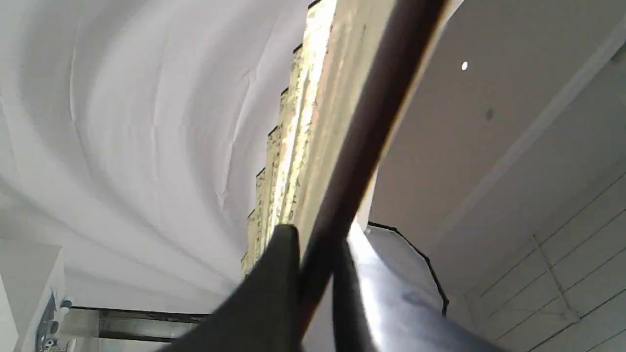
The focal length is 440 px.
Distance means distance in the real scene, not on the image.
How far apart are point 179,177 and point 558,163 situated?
10.069 ft

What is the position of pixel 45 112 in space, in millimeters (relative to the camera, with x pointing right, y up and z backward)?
(-852, 124, -1439)

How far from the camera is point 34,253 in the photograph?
1678 mm

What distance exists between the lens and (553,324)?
3.72 meters

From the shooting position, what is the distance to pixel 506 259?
4299 millimetres

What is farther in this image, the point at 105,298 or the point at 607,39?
the point at 607,39

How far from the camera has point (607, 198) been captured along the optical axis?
353.0 centimetres

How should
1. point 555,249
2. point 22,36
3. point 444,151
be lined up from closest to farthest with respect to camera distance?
point 22,36
point 444,151
point 555,249

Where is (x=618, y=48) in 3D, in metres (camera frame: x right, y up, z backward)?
(2.037, 0.669, -2.905)

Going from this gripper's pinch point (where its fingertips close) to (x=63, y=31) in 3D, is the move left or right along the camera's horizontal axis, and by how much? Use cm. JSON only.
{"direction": "left", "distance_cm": 70.8}

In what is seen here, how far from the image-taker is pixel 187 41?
137.3 cm

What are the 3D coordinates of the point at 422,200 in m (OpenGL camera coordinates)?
(0.951, -0.418, -3.670)

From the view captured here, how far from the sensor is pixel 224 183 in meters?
1.80

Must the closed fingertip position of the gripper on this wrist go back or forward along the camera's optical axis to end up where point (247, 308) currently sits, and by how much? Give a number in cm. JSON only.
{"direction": "back", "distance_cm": 4.6}

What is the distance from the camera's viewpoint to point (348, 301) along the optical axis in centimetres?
8.1

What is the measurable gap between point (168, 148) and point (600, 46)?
9.180ft

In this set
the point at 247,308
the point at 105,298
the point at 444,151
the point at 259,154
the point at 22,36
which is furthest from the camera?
the point at 444,151

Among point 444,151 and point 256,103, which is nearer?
point 256,103

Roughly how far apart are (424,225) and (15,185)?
3.10 meters

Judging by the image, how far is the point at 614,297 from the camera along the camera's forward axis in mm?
3285

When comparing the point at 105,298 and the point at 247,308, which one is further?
the point at 105,298

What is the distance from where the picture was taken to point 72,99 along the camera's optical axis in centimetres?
141.6

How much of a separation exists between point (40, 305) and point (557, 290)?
12.480 feet

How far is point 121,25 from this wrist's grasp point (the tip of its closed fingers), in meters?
1.35

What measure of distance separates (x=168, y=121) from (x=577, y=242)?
356.1 cm

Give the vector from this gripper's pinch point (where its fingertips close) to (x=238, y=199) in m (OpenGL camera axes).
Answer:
(-0.298, -0.181, -1.761)

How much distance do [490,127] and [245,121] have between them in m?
2.29
